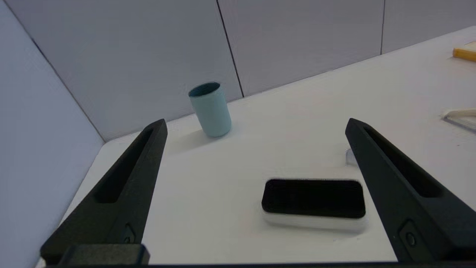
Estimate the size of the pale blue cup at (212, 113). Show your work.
True span ≈ 12.4 cm
Edges: (202, 84), (221, 136)
Span in the image = √((221 − 202)² + (136 − 84)²) = 55 px
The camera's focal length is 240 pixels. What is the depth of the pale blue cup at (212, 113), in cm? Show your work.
Distance from the camera = focal length × true span / span in the image = 240 × 12.4 / 55 = 54.1 cm
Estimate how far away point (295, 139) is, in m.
0.463
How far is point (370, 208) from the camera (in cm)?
30.4
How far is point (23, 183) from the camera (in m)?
0.408
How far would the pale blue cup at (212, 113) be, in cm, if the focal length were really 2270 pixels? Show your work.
Distance from the camera = focal length × true span / span in the image = 2270 × 12.4 / 55 = 511.8 cm
